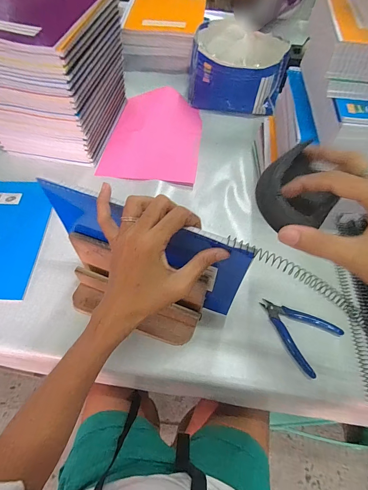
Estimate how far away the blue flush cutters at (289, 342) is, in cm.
44.7
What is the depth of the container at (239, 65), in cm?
71.5
